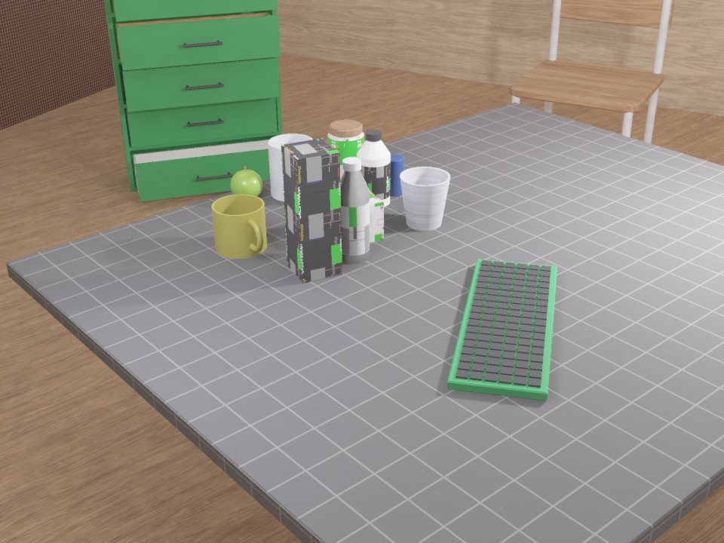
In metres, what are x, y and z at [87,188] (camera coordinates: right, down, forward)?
(-1.055, -0.320, 3.577)

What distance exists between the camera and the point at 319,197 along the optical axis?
143.5 centimetres

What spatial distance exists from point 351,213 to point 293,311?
0.200 meters

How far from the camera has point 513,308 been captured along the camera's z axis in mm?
1382

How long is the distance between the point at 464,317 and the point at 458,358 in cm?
11.1

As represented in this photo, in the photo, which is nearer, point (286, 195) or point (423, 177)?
point (286, 195)

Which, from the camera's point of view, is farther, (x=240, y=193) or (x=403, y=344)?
(x=240, y=193)

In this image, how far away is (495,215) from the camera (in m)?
1.714

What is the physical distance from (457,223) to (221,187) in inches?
76.48

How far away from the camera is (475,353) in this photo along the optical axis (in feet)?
4.191

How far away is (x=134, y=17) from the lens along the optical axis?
311.6 cm

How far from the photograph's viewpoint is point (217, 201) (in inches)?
62.49

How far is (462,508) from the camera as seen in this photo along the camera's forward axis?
1033 mm

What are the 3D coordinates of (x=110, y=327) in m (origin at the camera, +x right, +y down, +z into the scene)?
(-0.372, 0.083, 1.378)

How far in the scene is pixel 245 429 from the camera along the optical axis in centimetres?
116.1

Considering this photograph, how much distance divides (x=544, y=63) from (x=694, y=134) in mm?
1037

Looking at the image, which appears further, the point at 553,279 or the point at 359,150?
the point at 359,150

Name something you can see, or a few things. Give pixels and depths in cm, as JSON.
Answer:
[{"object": "box", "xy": [312, 209], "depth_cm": 143.9}, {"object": "mug", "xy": [239, 228], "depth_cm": 154.3}]
